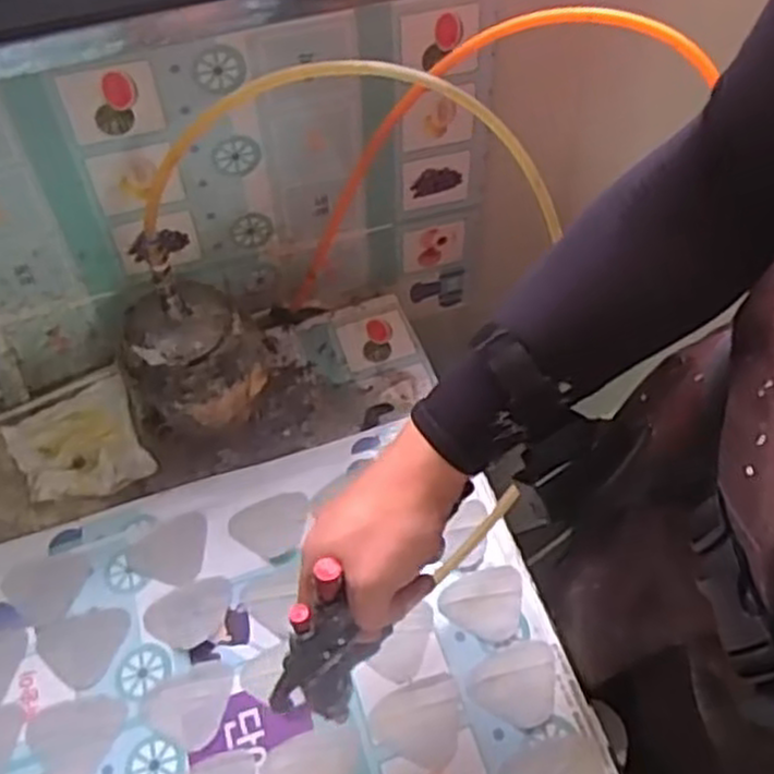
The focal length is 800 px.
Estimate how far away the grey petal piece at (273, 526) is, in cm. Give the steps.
Edge pixels: (228, 525), (306, 525)
Actual size ≈ 6.1 cm
Apparent size = 306 − 228 = 78 px
Distance from the camera = focal length × actual size / apparent size = 800 × 6.1 / 78 = 62.6 cm
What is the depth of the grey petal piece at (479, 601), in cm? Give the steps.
Edge pixels: (437, 604), (522, 604)
Actual size ≈ 6.4 cm
Apparent size = 522 − 437 = 85 px
Distance from the camera = focal length × actual size / apparent size = 800 × 6.4 / 85 = 60.2 cm
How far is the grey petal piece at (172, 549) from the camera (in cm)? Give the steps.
Edge pixels: (128, 549), (205, 549)
Actual size ≈ 6.0 cm
Apparent size = 205 − 128 = 77 px
Distance from the camera = focal length × actual size / apparent size = 800 × 6.0 / 77 = 62.3 cm
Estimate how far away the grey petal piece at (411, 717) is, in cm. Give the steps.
Edge pixels: (427, 676), (427, 771)
Actual size ≈ 6.5 cm
Apparent size = 771 − 676 = 95 px
Distance from the camera = focal length × actual size / apparent size = 800 × 6.5 / 95 = 54.7 cm
